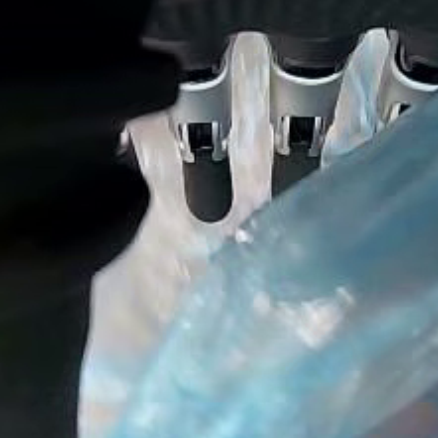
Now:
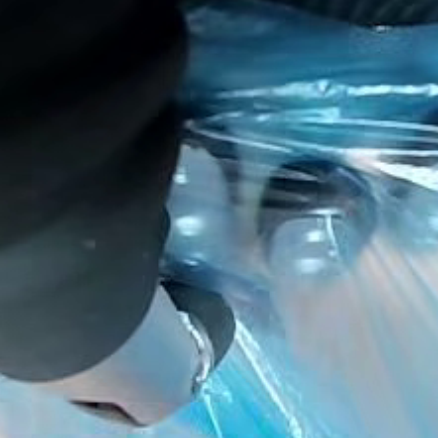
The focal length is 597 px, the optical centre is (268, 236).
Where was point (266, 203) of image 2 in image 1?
moved
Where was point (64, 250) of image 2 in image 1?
on the gripper
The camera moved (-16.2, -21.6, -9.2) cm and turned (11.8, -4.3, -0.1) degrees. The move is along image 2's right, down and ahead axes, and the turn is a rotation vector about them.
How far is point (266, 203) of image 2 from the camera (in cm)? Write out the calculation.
In image 1: it moved, so can't triangulate
Depth by eye: about 11.7 cm
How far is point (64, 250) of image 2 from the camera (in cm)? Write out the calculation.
In image 1: it moves with the camera, so can't triangulate
Depth by eye: about 6.4 cm
